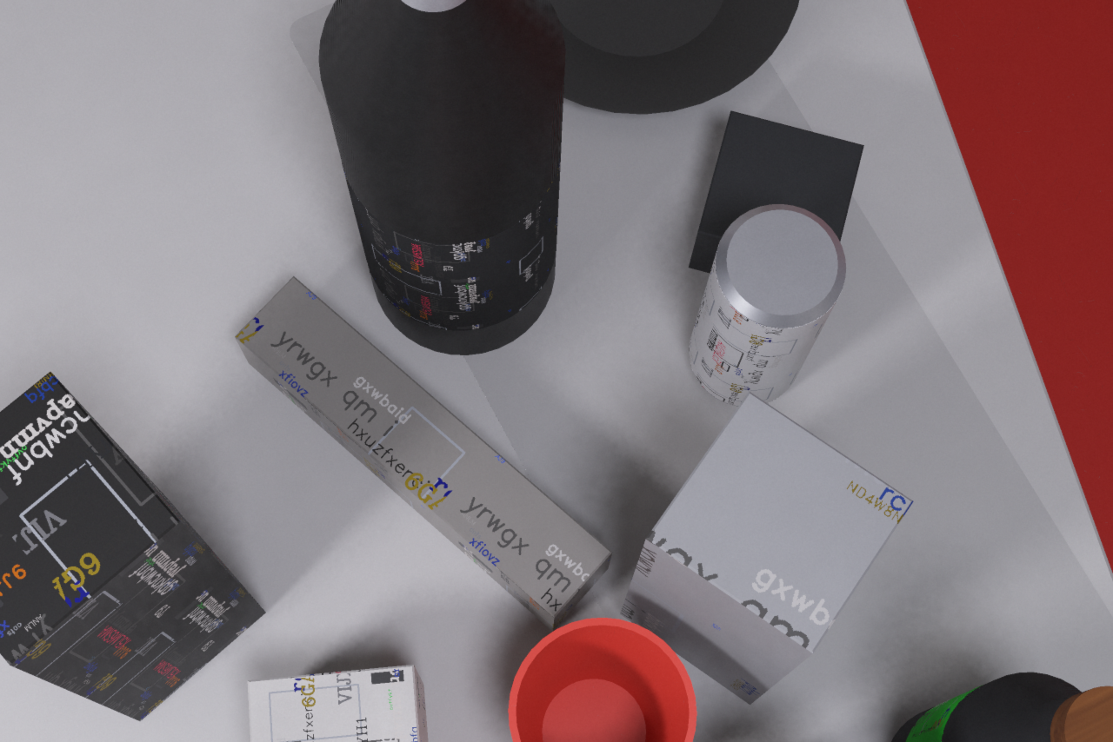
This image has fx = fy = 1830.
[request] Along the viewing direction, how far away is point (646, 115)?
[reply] 90.0 cm.
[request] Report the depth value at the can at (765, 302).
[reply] 73.4 cm.
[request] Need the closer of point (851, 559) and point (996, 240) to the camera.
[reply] Point (851, 559).
